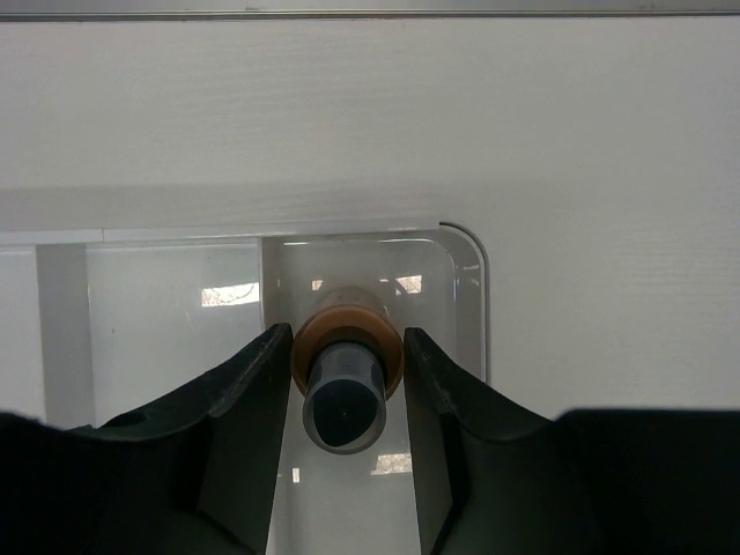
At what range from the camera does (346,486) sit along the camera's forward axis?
0.198m

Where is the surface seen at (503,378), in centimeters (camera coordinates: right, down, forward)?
(6.2, 4.2, 20.2)

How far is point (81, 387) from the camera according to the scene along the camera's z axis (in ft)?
0.623

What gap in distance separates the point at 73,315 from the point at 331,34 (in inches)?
6.42

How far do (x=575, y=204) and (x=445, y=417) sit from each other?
0.160 m

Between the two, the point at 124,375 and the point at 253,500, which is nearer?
the point at 253,500

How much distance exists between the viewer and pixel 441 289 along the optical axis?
0.198 meters

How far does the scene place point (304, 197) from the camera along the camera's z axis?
195mm

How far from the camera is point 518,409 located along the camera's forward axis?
77 millimetres

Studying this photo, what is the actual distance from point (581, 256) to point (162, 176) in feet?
0.613

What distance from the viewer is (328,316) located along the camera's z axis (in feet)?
0.431

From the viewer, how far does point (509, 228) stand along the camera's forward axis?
0.656 ft

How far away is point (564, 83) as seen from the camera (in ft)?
0.652

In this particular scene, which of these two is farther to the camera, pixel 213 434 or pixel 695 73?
pixel 695 73

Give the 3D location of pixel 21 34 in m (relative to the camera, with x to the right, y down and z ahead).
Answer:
(-0.148, -0.108, 0.192)

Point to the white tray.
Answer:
[467, 249]

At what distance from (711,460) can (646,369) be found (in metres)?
0.204

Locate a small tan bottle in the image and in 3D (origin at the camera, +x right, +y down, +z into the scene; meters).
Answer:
(347, 322), at (-0.005, 0.011, 0.131)
